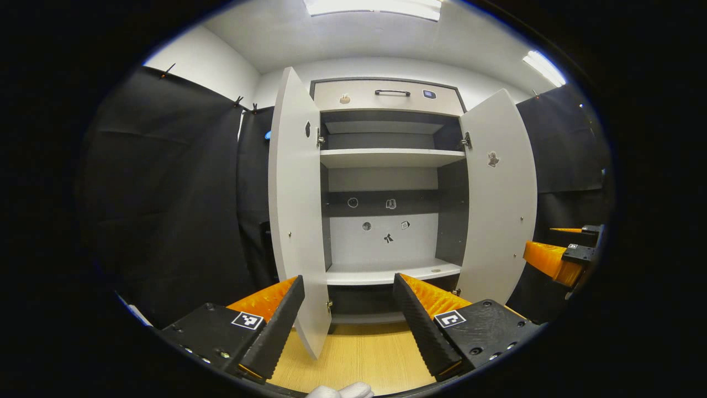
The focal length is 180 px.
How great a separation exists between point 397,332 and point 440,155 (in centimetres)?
73.9

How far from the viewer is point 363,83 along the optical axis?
464 millimetres

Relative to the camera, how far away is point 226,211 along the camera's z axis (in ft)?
2.69

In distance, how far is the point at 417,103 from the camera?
1.482 feet

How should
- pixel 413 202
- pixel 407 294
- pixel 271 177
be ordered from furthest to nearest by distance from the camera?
pixel 413 202, pixel 271 177, pixel 407 294

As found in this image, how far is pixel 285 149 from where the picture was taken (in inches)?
10.36

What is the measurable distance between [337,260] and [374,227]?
0.24 m

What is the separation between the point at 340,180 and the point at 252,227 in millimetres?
628

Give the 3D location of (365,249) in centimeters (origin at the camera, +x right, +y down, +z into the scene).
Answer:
(6.3, 24.0, 76.2)

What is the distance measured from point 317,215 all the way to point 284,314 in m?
0.37

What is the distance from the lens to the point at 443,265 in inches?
22.16

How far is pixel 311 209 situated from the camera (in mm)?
396

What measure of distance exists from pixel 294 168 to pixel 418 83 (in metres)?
0.54

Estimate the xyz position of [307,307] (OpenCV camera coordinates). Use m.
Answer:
(-0.096, 0.260, 0.310)

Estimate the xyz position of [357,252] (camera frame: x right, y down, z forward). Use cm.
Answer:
(2.3, 26.2, 76.6)

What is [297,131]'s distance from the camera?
0.31 m

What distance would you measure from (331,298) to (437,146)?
82.9 cm

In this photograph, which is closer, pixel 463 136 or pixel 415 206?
pixel 463 136

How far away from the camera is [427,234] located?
2.383 feet

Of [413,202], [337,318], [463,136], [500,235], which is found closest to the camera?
[500,235]

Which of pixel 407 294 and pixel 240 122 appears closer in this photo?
pixel 407 294

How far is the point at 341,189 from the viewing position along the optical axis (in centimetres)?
75.5

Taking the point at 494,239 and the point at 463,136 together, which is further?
the point at 463,136
